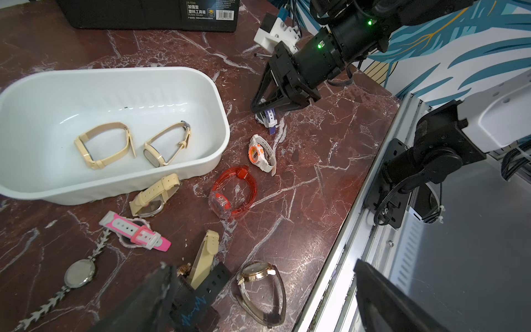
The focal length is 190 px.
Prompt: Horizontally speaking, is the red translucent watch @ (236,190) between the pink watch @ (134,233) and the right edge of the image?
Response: Yes.

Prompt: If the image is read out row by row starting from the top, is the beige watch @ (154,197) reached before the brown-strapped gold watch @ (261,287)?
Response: Yes.

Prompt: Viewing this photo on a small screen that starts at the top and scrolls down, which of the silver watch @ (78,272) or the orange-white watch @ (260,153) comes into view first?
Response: The orange-white watch.

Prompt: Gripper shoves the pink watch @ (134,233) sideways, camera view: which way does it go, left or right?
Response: Left.

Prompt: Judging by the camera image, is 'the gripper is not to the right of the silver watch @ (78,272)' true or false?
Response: False.

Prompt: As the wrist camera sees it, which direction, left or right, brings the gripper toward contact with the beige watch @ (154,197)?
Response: Left.

